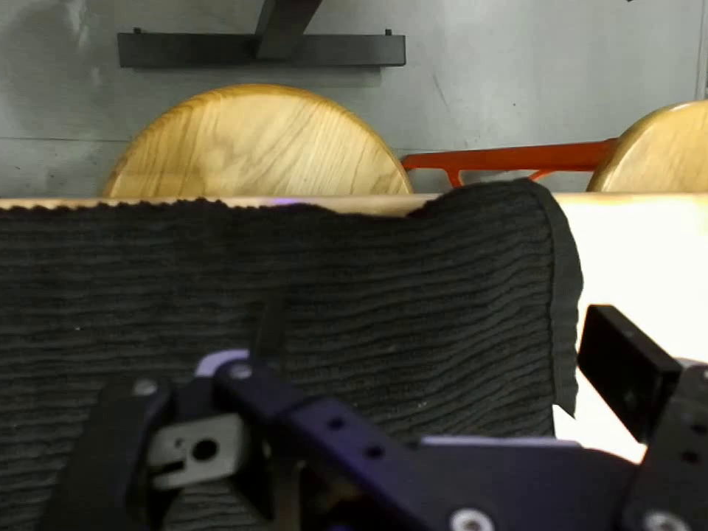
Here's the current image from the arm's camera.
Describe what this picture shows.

A robot gripper is above a light table partly covered by a dark cloth, with wooden seats and a grey floor beyond the table's edge.

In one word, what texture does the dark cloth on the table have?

Ribbed

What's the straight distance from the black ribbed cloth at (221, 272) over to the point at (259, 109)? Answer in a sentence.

I get 36.8 cm.

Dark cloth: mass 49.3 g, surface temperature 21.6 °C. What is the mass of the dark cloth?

49.3 g

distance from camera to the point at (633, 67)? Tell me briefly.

About 146.2 cm.

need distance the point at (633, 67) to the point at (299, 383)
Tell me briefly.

Just about 158.0 cm.

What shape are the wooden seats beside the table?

The wooden seats look round.

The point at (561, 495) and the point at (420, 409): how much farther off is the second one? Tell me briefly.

Roughly 12.5 cm.

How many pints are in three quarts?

There are six pints in three quarts.

